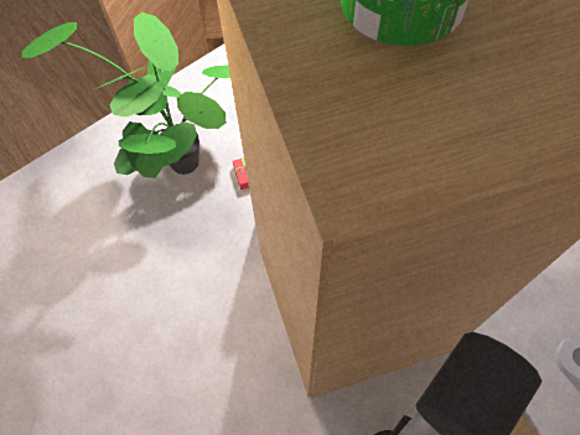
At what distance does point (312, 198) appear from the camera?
0.33m

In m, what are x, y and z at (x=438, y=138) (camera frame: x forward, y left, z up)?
(0.342, -0.091, 0.049)

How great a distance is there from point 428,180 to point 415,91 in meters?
0.07

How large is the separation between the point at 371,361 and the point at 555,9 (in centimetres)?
48.9

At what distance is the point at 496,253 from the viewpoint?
44.4 centimetres

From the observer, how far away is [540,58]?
0.37 metres

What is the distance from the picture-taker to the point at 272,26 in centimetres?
38.4

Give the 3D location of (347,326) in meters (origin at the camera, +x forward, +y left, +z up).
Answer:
(0.509, -0.052, -0.099)

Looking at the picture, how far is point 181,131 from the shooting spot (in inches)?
37.08

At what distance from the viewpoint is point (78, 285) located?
973mm

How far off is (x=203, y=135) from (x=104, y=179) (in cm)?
21.3

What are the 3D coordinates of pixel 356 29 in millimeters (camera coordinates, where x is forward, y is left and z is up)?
(382, -46, 130)

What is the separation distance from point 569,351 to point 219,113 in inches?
27.33

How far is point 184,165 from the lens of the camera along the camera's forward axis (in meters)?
1.02

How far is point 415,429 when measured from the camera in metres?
0.49

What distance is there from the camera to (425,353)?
840 millimetres
